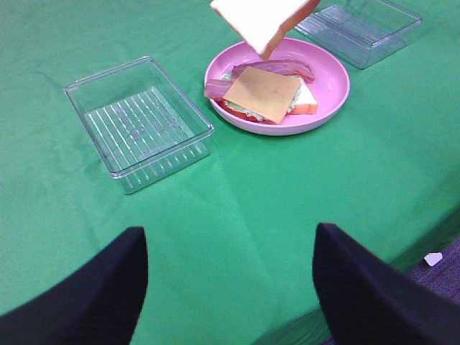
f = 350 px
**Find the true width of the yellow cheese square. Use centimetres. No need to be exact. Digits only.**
8

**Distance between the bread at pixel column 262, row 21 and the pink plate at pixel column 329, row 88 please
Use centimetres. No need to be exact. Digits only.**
20

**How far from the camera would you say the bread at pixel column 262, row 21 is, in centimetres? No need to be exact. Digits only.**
38

